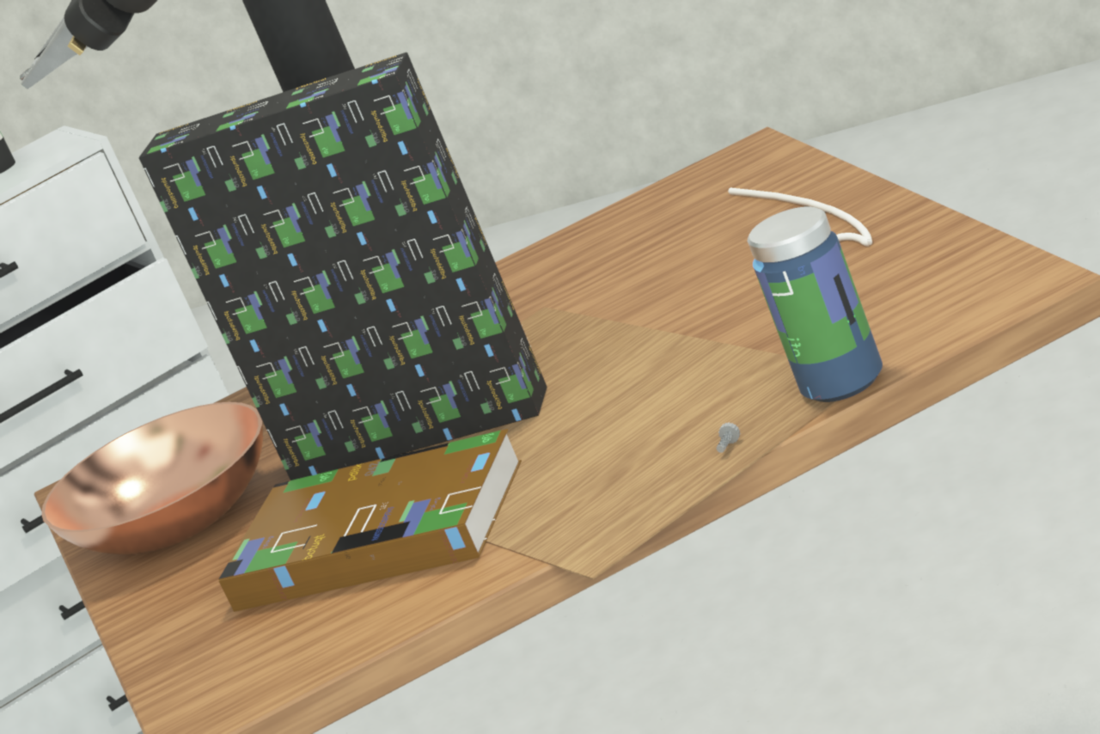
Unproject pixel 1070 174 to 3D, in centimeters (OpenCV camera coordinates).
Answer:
(85.7, -31.6, 418.7)

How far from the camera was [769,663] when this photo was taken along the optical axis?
10.448 feet

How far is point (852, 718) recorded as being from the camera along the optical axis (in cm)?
300.7

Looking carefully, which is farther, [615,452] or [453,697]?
[453,697]

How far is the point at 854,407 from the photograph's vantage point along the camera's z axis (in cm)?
172.6

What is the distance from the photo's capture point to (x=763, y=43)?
15.469 feet

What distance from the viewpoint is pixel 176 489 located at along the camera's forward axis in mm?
2022

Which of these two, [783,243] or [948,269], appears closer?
[783,243]

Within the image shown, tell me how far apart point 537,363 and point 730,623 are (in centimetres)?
143.6

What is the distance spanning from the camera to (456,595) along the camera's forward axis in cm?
169.4

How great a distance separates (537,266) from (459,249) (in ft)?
1.114

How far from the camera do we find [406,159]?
1.820 metres

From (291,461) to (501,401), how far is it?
17.5 centimetres

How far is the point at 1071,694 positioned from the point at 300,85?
1.371 m

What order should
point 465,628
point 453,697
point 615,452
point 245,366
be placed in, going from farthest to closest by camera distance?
point 453,697 > point 245,366 > point 615,452 > point 465,628

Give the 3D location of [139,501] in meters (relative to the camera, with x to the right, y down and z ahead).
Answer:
(-0.326, 0.107, 2.019)

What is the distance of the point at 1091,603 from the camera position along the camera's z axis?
3035 mm

